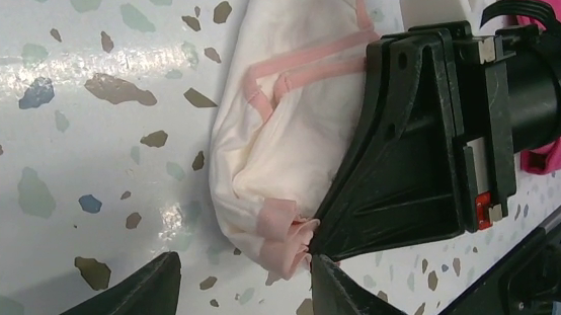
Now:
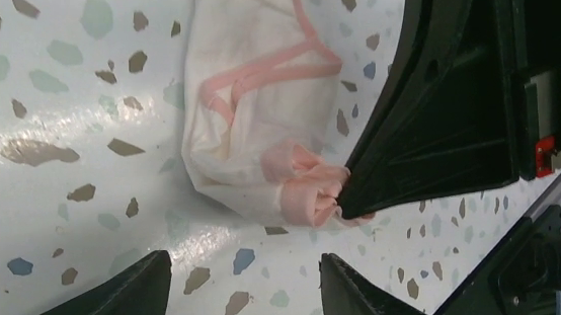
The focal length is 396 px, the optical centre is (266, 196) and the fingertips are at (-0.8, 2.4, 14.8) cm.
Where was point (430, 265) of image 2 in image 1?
[451, 261]
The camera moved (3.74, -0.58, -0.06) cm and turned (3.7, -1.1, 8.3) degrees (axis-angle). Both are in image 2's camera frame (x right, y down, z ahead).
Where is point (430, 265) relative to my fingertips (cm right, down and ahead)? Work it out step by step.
Same point in image 1: (451, 261)
Lens distortion: small
Corrected for the turn = (451, 261) rotated by (-3.7, 1.1, -8.3) degrees = (472, 260)
Shift in x = 472 − 430 = 42 px
Pixels from centre = 472 − 266 = 206 px
Depth = (focal length × move right − pixels from centre × move ahead) / shift = (396 × 3.74 − 206 × (-0.06)) / 42 = (1481.04 − (-12.36)) / 42 = 1493.4 / 42 = 35.6 cm
Right of the camera = (x − centre x) × depth / focal length = (430 − 266) × 35.6 / 396 = 14.7 cm
Down from the camera = (y − centre y) × depth / focal length = (265 − 196) × 35.6 / 396 = 6.2 cm
Offset = (right, down, depth) − fingertips = (14.7, 6.2, 35.6) − (-0.8, 2.4, 14.8) = (15.5, 3.8, 20.8) cm
Between the fingers? no
